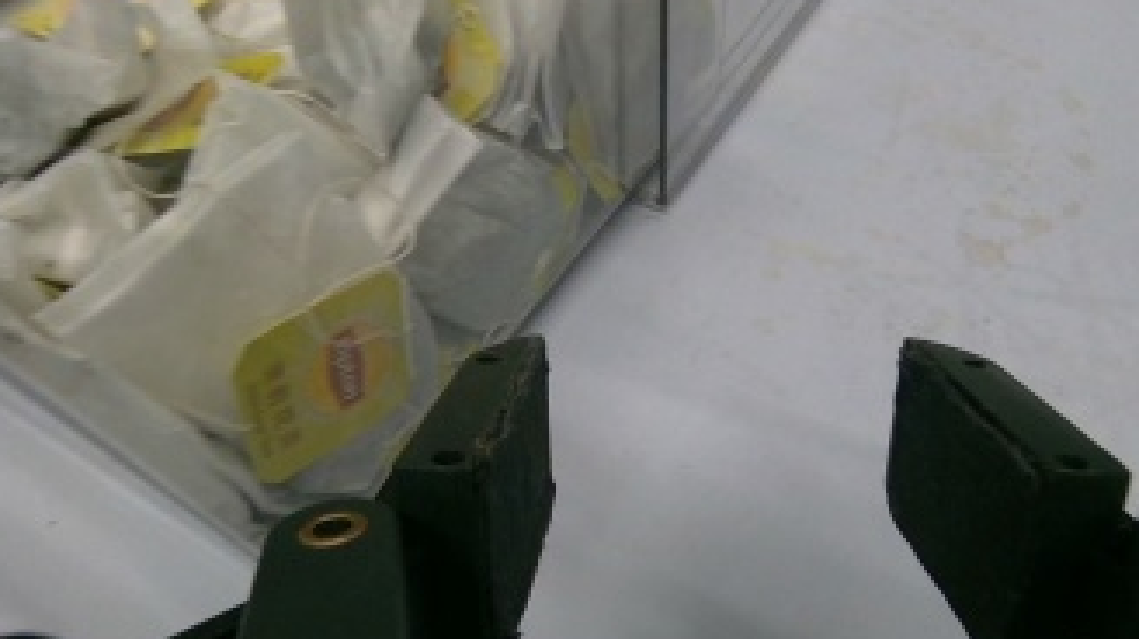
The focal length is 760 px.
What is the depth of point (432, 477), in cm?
6.8
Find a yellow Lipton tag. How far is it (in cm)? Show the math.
Location: (324, 373)
Edge pixels: (246, 422), (405, 329)
Size in pixels = sqrt((405 - 246)^2 + (422 - 329)^2) = 184 px
True size: about 2.9 cm
Distance from the camera = focal length * true size / size in pixels = 760 * 2.9 / 184 = 12.0 cm
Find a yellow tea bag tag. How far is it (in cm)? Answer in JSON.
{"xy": [474, 50], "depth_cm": 13.4}
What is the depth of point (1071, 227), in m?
0.187
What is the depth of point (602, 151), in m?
0.168
